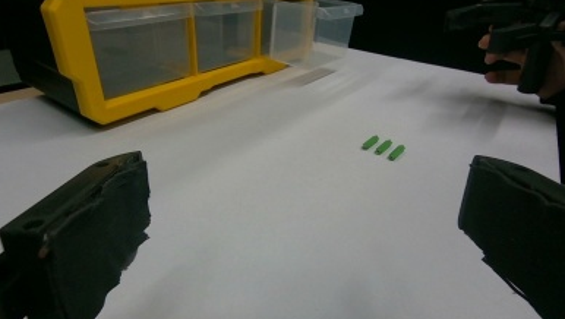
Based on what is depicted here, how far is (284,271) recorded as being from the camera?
181mm

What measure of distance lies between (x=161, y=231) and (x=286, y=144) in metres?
0.146

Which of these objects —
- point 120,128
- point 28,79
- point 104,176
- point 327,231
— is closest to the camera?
point 104,176

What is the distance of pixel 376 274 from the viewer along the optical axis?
184mm

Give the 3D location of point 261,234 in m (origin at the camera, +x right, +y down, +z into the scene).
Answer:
(-0.014, 0.048, 0.203)

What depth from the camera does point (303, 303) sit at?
165 mm

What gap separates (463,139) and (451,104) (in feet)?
0.351

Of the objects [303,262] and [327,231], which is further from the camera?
[327,231]

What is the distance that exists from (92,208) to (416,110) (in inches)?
15.82

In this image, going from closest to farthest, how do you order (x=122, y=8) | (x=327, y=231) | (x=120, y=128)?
(x=327, y=231) → (x=122, y=8) → (x=120, y=128)

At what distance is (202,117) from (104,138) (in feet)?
0.321

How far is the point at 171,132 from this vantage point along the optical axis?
309 mm

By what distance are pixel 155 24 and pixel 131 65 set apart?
0.049 meters

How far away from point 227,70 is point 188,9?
0.320 ft

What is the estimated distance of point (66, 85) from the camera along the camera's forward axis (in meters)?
0.287

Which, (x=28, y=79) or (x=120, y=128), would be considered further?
(x=28, y=79)

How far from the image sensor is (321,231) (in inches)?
8.26

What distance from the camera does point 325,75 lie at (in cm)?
50.2

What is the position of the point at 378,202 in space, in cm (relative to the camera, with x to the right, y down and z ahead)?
(7.2, 3.2, 24.0)

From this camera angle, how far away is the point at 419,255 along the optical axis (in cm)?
19.9

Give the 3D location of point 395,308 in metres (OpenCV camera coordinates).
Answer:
(0.059, 0.077, 0.167)

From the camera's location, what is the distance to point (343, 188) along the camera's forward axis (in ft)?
0.827
